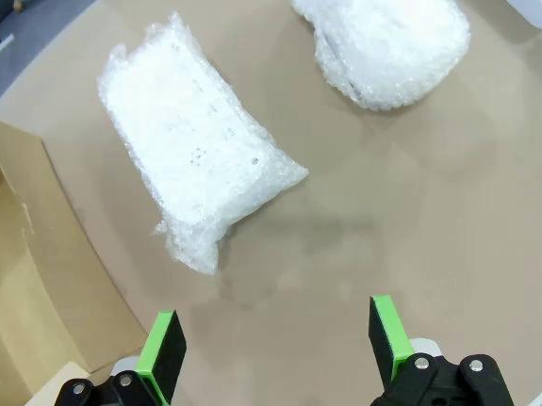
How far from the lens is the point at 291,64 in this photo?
0.267m

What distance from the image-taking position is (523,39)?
23.9 centimetres

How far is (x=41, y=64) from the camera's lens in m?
0.319

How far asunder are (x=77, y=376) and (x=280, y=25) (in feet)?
1.012

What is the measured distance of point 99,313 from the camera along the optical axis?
219 millimetres

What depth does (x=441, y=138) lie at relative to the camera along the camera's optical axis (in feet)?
0.790

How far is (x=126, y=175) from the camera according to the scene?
0.276 m

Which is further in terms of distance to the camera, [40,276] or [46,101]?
[46,101]

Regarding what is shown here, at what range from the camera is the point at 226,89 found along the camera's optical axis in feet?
0.721

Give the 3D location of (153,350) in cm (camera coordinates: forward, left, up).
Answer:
(10.7, 4.1, -5.1)

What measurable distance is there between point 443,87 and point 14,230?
1.415ft

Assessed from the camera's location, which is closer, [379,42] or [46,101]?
[379,42]

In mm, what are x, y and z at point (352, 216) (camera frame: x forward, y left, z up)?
(244, -59, -9)

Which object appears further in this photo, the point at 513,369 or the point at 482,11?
the point at 482,11

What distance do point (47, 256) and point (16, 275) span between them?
13.6 centimetres

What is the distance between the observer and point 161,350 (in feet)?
0.362

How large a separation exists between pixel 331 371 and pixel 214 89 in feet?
0.708
